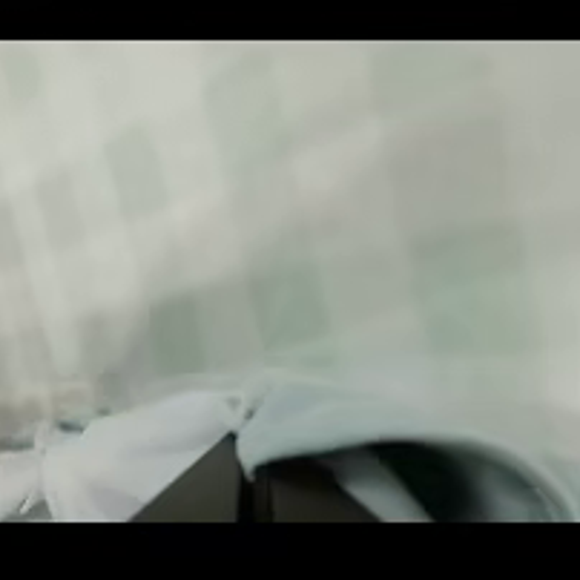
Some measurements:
* **pixel <38, 165> depth estimate:** 378 millimetres
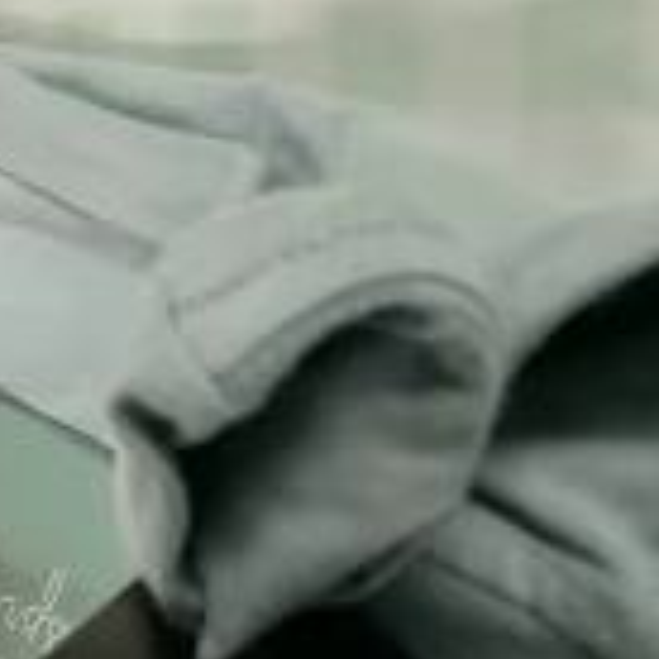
* **pixel <651, 174> depth estimate:** 358 millimetres
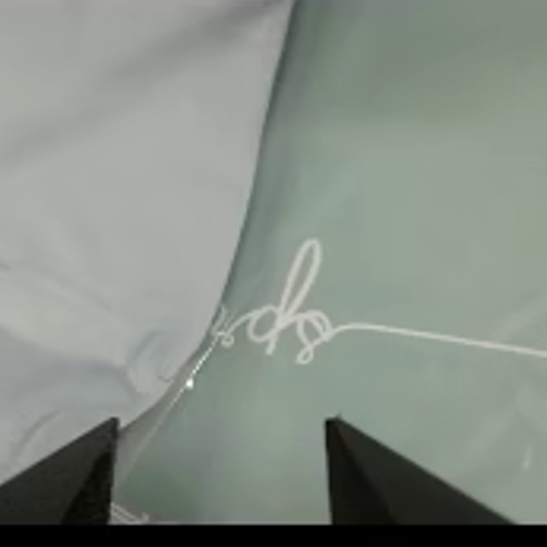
* **pixel <301, 39> depth estimate:** 202 millimetres
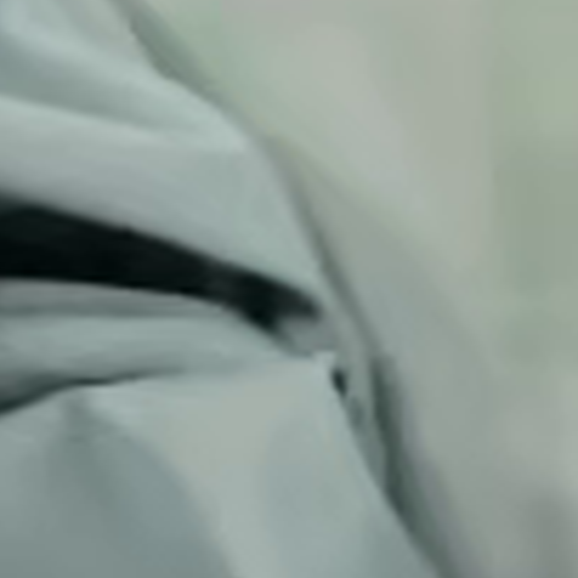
* **pixel <490, 14> depth estimate:** 141 millimetres
